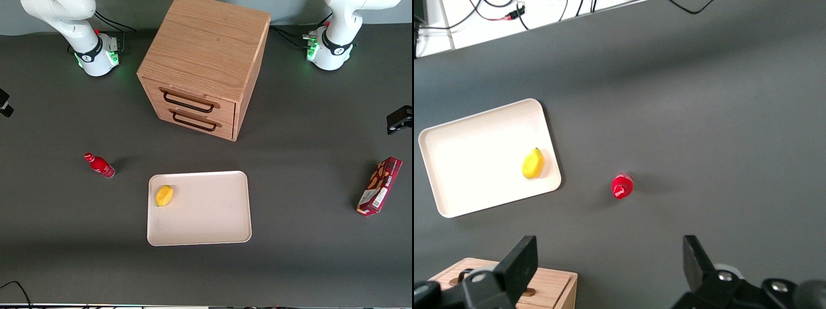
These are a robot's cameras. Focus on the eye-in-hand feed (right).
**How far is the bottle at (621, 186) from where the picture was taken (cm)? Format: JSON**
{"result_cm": 53.1}

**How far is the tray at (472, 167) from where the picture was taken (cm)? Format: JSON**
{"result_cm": 70.3}

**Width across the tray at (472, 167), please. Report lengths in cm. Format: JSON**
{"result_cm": 37.2}

